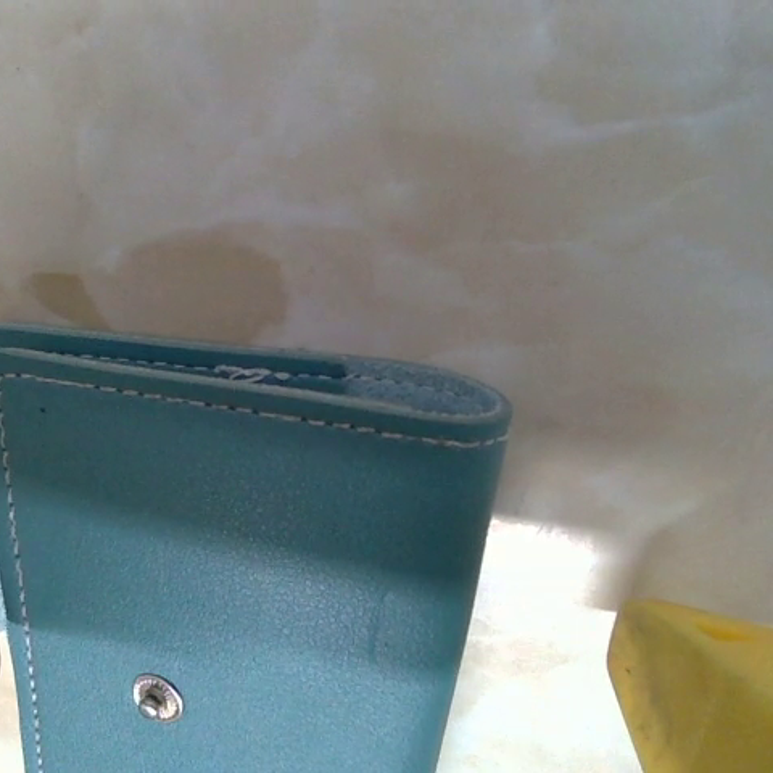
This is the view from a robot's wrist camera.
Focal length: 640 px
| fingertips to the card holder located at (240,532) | 0.8 in. |
